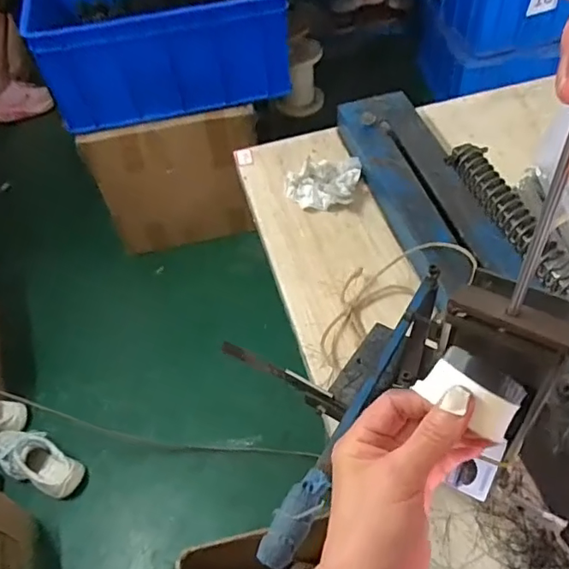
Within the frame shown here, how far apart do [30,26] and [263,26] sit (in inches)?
19.23

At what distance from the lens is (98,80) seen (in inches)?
49.60

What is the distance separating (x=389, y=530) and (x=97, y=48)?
1.218m

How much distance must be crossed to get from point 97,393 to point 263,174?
82.8 cm

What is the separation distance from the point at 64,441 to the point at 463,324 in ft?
3.995

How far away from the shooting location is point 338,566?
0.865ft

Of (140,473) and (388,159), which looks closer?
(388,159)

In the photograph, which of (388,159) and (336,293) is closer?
(336,293)

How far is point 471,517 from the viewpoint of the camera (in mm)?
453

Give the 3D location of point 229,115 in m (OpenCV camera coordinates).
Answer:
(-0.130, -0.399, 1.365)

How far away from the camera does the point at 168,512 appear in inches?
45.11

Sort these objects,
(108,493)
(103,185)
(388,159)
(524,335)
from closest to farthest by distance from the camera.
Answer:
(524,335)
(388,159)
(108,493)
(103,185)

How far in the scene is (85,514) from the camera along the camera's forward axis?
3.876ft

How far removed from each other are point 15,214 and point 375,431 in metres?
1.834

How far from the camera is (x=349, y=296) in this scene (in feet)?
2.033

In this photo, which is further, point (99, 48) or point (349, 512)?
point (99, 48)

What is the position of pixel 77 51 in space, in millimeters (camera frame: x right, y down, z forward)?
(-429, -477, 1208)

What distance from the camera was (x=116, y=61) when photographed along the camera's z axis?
48.97 inches

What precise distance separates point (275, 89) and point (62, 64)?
1.518 ft

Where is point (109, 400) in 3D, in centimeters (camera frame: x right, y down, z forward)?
(-43.4, 29.2, 132.2)

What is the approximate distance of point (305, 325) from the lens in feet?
1.999

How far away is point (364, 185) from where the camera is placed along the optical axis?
2.428ft

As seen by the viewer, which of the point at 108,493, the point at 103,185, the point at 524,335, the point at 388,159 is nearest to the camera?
the point at 524,335
